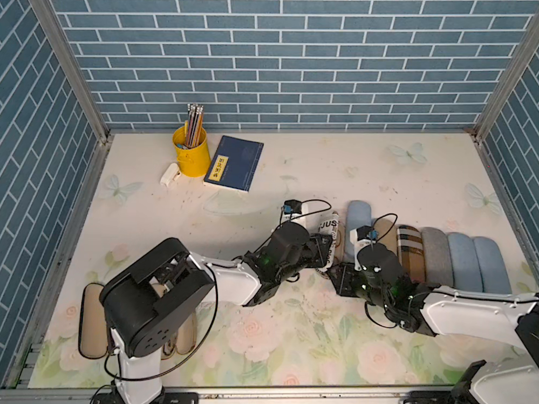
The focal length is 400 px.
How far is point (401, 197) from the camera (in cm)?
108.3
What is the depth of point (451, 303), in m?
0.602
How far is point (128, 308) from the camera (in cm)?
48.4
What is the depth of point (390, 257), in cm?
69.1
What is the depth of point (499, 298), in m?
0.547
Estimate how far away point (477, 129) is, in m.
1.258
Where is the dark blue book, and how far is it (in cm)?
(234, 163), 113.5 cm
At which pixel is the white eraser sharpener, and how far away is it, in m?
(172, 173), 1.085 m
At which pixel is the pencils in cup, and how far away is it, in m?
(195, 113), 1.042 m
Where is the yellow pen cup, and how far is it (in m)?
(192, 162), 1.063 m
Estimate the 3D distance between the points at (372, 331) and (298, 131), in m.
0.642
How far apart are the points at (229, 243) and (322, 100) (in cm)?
49.7
